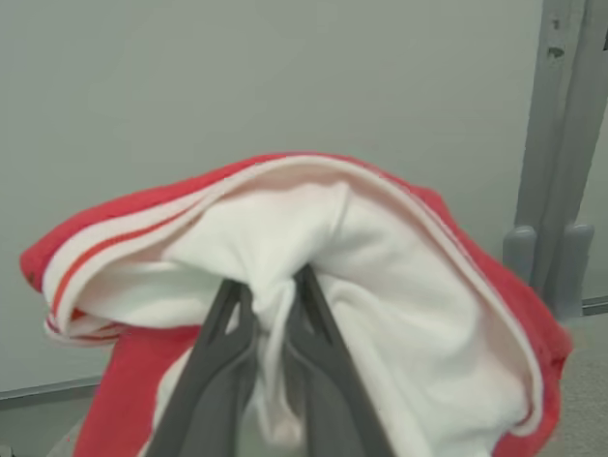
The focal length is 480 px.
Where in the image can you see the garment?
(390, 302)

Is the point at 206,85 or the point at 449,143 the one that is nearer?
the point at 206,85

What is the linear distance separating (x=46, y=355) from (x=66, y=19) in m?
0.536

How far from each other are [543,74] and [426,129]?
0.125 meters

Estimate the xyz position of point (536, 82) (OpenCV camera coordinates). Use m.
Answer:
(0.241, -0.151, 0.520)

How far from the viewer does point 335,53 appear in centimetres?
48.6

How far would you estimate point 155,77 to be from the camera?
1.585ft

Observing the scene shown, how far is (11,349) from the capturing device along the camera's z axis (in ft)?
2.323

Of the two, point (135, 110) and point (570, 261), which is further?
point (570, 261)

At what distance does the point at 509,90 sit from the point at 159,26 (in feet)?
1.205

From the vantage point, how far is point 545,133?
0.556 meters

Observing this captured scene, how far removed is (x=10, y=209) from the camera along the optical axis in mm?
558

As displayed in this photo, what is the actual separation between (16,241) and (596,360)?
638 millimetres

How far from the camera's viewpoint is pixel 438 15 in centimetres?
47.3

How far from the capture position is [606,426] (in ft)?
1.032

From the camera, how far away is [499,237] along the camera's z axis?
0.641m

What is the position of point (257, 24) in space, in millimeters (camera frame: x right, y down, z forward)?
(-45, -198, 463)

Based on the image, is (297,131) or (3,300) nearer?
(297,131)
